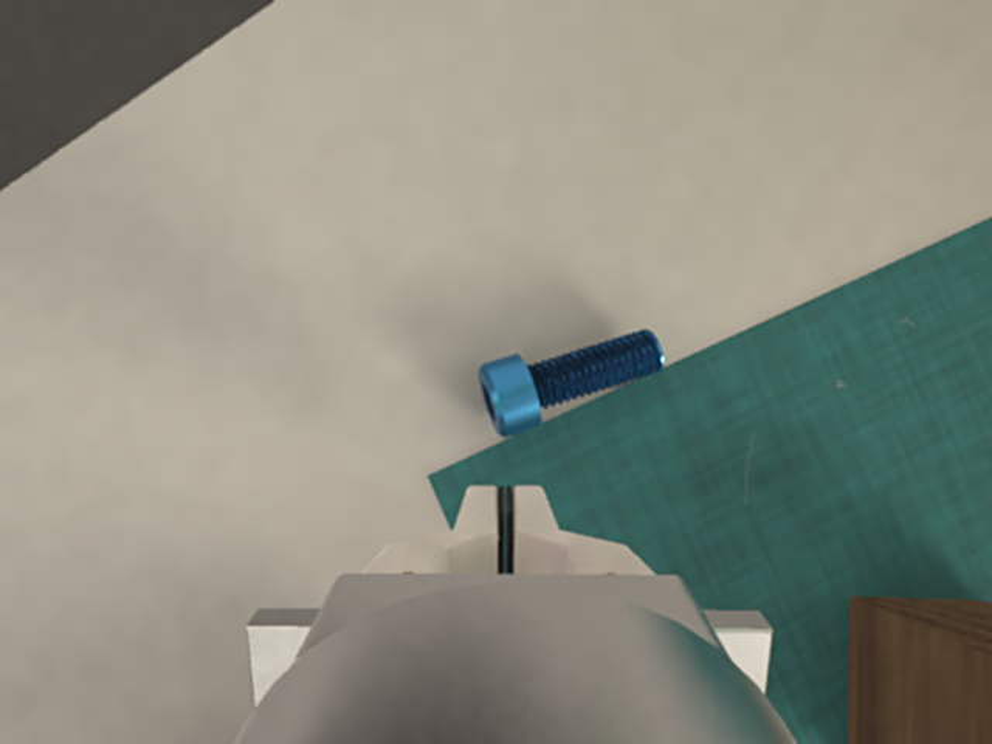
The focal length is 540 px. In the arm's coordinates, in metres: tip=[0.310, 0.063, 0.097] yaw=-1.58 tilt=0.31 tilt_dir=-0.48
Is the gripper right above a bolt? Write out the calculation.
Bolt: pixel (563, 378)
Going straight down, the gripper lands at: (486, 502)
Error right in the image ≈ 0.022 m
Error up in the image ≈ 0.041 m
Image right, in the arm's axes = (cos(yaw), sin(yaw)) = (cos(-1.58), sin(-1.58)) = (-0.009, -1.000)
Image up, in the arm's axes = (-sin(yaw), cos(yaw)) = (1.000, -0.009)
Move = error right * image right + error up * image up = 0.022 * (-0.009, -1.000) + 0.041 * (1.000, -0.009) = (0.041, -0.022) m
Goal = tip + move = (0.310, 0.063) + (0.041, -0.022) = (0.351, 0.041) m
Distance to move = sqrt(0.041^2 + (-0.022)^2) = 0.047 m
Lined up (within 0.02 m)? 0.047 >= 0.02, so no
